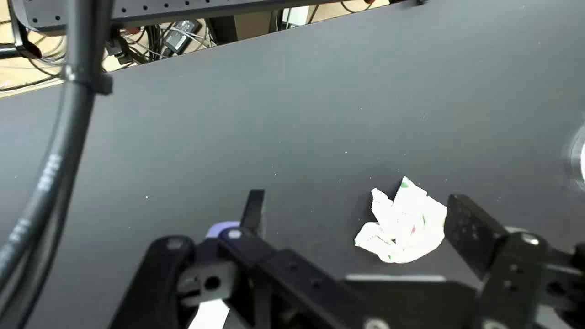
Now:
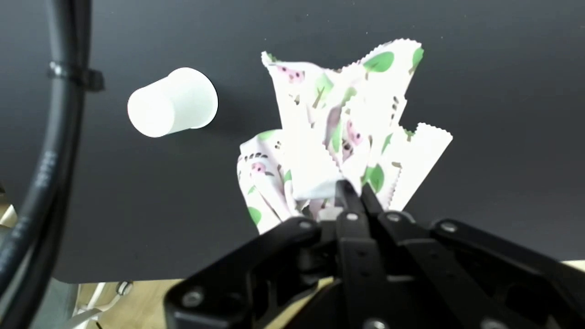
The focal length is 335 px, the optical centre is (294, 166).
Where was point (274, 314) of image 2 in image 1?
on the gripper
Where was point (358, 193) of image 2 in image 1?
moved
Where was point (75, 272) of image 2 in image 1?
out of view
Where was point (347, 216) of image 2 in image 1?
on the gripper
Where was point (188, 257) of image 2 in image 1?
out of view
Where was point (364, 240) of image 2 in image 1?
on the gripper
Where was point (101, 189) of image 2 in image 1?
out of view
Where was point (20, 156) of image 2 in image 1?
out of view
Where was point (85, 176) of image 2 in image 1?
out of view
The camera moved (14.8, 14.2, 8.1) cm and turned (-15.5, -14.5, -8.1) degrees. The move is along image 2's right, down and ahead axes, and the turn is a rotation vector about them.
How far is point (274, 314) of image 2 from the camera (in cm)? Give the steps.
In image 1: it moves with the camera, so can't triangulate
Depth ~ 10.8 cm
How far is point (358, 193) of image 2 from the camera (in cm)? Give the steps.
In image 1: it moved, so can't triangulate
Depth ~ 15.4 cm
